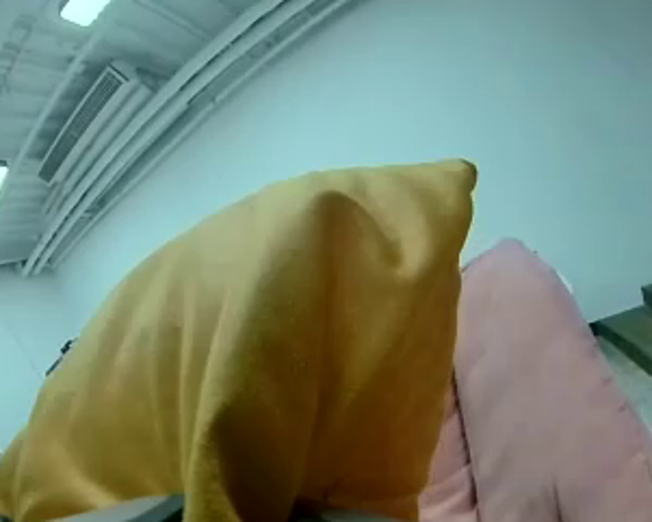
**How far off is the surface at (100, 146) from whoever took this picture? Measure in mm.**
Estimated at 2245 mm.

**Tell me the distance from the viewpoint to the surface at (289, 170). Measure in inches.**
Close to 92.4 in.

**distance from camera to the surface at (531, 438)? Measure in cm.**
26.6 cm, roughly.

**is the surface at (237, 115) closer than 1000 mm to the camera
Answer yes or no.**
no

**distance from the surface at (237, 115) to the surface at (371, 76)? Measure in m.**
They're about 1.014 m apart.

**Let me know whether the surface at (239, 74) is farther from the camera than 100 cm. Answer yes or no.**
yes

